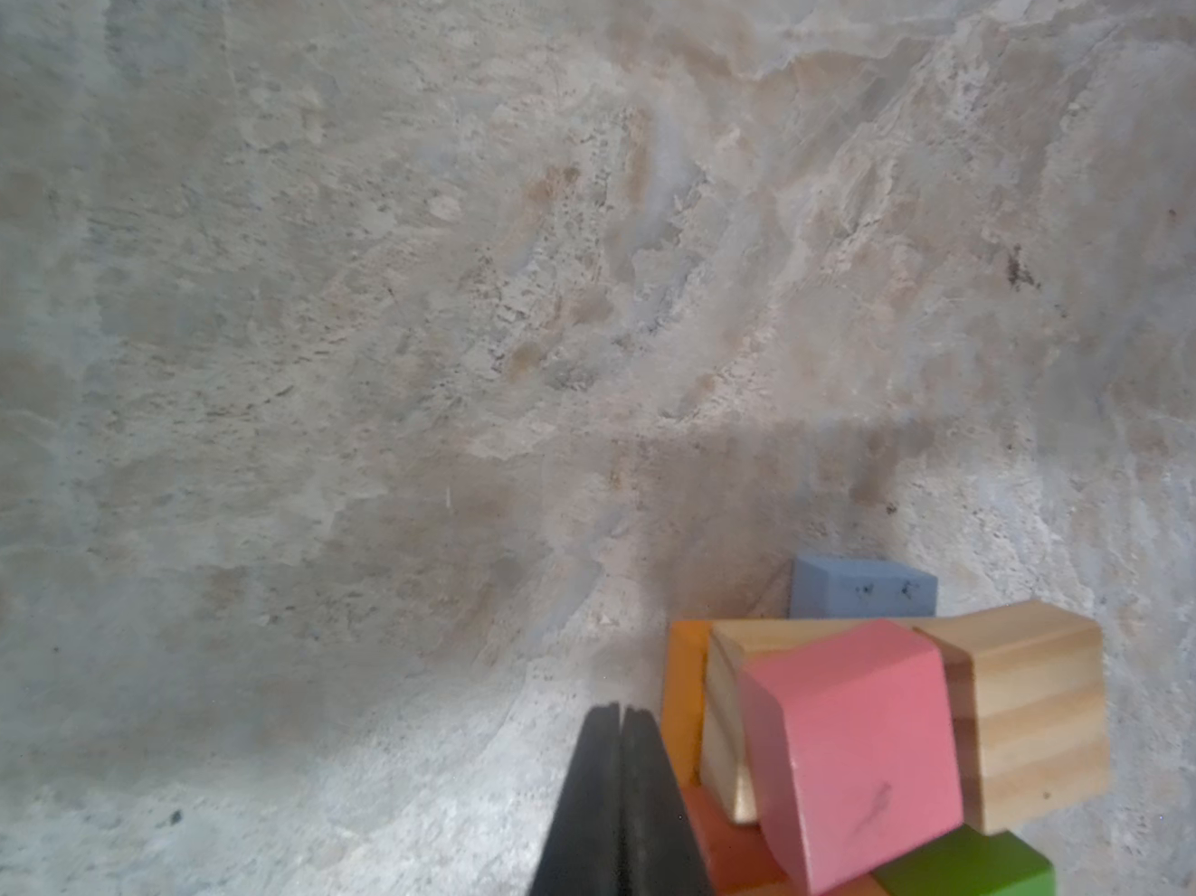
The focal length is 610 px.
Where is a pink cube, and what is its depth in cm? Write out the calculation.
Location: (848, 724)
Opposite edges: (752, 774), (952, 739)
Size in pixels = sqrt((952 - 752)^2 + (774 - 739)^2) = 203 px
Actual size: about 3.3 cm
Depth = focal length * actual size / size in pixels = 610 * 3.3 / 203 = 9.9 cm
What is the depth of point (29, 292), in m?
0.101
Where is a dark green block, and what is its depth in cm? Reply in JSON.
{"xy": [944, 860], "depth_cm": 10.7}
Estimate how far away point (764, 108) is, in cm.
14.2
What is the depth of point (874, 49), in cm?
15.1
